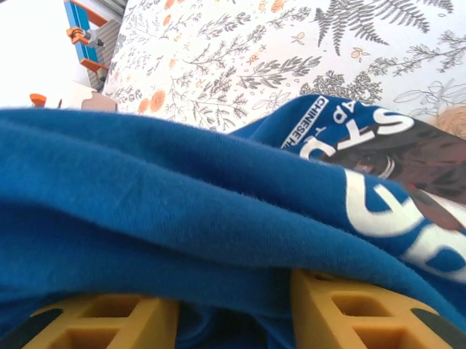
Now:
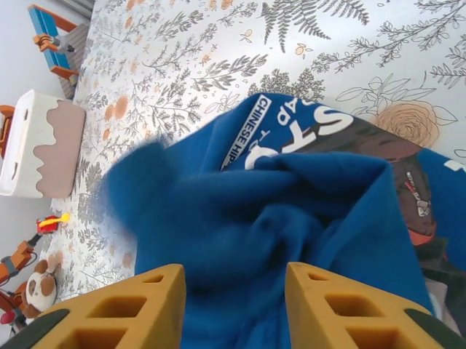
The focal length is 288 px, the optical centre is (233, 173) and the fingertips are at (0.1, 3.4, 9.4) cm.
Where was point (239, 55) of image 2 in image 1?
[291, 56]
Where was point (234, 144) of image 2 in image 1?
[289, 137]
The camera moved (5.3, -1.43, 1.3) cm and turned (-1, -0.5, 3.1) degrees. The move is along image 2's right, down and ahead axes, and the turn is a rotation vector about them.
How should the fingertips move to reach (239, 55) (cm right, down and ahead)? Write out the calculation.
In image 1: (291, 56)
Lens distortion: small
Corrected for the turn = (291, 56) rotated by (1, 0.5, -3.1) degrees = (287, 47)
Parallax in x = 287 - 239 = 48 px
Pixels from centre = 287 - 233 = 54 px
Depth = (focal length · move right - pixels from centre · move ahead) / parallax = (288 · 5.3 - 54 · 1.3) / 48 = (1526.4 - 70.2) / 48 = 1456.2 / 48 = 30.3 cm
Right of the camera ≈ 0.7 cm
Down from the camera ≈ -12.6 cm
From the fingertips = (right, down, depth) - fingertips = (0.7, -12.6, 30.3) - (0.1, 3.4, 9.4) = (0.6, -16.0, 20.9) cm
If I closed now, would that point be between the fingertips? no
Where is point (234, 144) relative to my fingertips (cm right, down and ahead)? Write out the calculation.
In image 1: (289, 137)
Lens distortion: small
Corrected for the turn = (289, 137) rotated by (1, 0.5, -3.1) degrees = (290, 129)
Parallax in x = 290 - 234 = 56 px
Pixels from centre = 290 - 233 = 57 px
Depth = (focal length · move right - pixels from centre · move ahead) / parallax = (288 · 5.3 - 57 · 1.3) / 56 = (1526.4 - 74.1) / 56 = 1452.3 / 56 = 25.9 cm
Right of the camera = (x - centre x) · depth / focal length = (234 - 233) · 25.9 / 288 = 0.1 cm
Down from the camera = (y - centre y) · depth / focal length = (144 - 173) · 25.9 / 288 = -2.6 cm
From the fingertips = (right, down, depth) - fingertips = (0.1, -2.6, 25.9) - (0.1, 3.4, 9.4) = (0.0, -6.0, 16.5) cm
If I closed now, would that point be between the fingertips? no
